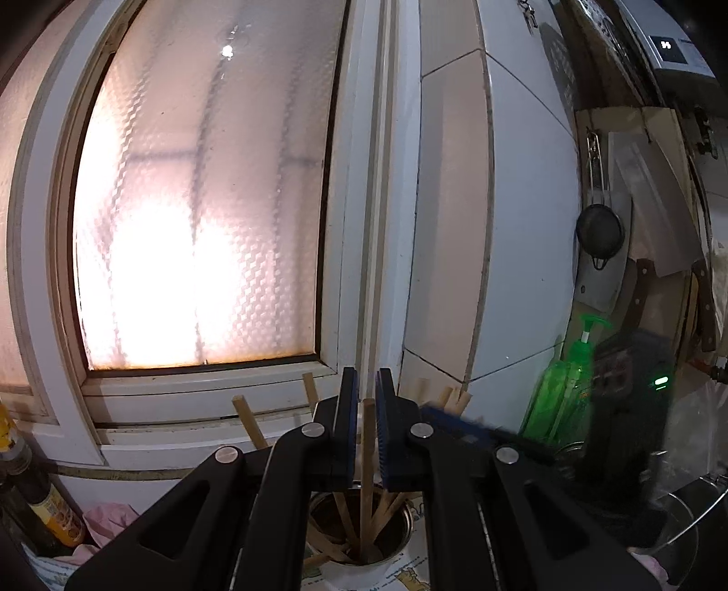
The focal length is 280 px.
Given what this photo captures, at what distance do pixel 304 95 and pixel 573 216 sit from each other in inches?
15.66

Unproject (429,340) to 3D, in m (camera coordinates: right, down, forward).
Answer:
(0.069, 0.038, 0.275)

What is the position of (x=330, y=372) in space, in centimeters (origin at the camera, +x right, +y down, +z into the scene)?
(-4.1, 8.8, 34.8)

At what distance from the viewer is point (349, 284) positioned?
331 mm

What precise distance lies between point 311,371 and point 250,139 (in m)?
0.287

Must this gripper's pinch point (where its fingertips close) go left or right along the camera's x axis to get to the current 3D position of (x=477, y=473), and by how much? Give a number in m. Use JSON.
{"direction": "right", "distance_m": 0.033}

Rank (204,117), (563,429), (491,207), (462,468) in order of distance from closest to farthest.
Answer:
1. (462,468)
2. (491,207)
3. (204,117)
4. (563,429)

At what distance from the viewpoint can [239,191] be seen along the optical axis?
26.9 cm

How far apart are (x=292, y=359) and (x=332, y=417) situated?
266mm

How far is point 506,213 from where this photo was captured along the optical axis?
213 mm

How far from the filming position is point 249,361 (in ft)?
1.046

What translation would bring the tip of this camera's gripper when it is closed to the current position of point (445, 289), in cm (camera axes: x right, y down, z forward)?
(7.8, -4.8, 12.3)

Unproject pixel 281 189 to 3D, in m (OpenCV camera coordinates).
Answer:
(-0.092, -0.130, 0.292)

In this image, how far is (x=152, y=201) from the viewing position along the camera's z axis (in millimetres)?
223

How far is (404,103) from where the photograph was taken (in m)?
0.248

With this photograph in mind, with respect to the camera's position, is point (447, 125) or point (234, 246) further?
point (234, 246)

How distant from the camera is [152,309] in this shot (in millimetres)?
249

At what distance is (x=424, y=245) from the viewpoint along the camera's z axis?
0.276m

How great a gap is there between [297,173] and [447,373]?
10.77 inches

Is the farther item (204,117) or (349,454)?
(204,117)

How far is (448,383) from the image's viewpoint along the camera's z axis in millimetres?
250

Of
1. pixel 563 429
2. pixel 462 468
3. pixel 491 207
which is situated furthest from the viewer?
pixel 563 429

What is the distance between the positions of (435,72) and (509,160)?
0.461 ft

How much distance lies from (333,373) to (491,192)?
0.906ft

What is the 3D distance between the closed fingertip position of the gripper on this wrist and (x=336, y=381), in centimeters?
23.4

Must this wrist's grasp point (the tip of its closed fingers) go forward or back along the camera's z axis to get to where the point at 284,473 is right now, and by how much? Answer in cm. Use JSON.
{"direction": "back", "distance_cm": 7.0}
